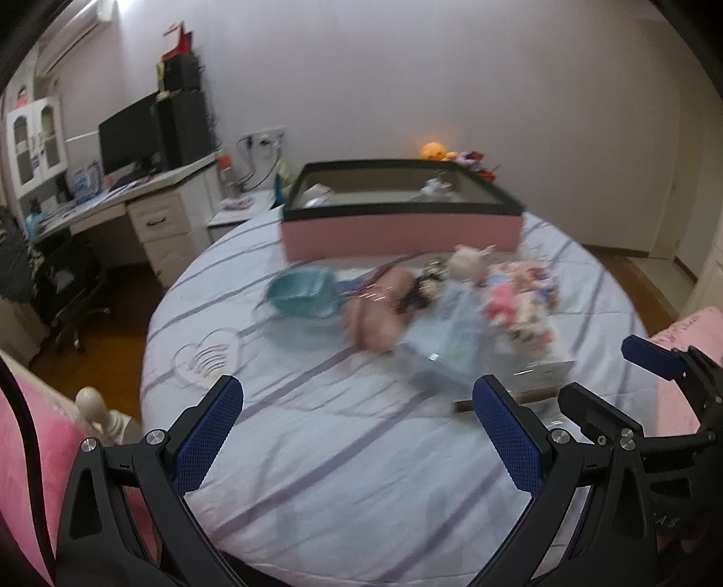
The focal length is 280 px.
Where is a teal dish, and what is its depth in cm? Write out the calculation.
Pixel: (307, 292)
Opposite edges: (304, 267), (304, 318)
Apparent size = 318 − 267 = 51 px
Actual size ≈ 3.4 cm
Distance = focal length × actual size ÷ apparent size = 280 × 3.4 ÷ 51 = 18.7 cm
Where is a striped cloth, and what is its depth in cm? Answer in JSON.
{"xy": [345, 473], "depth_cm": 12.1}
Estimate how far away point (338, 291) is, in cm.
18.3
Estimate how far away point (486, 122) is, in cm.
116.3
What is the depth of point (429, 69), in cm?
99.8
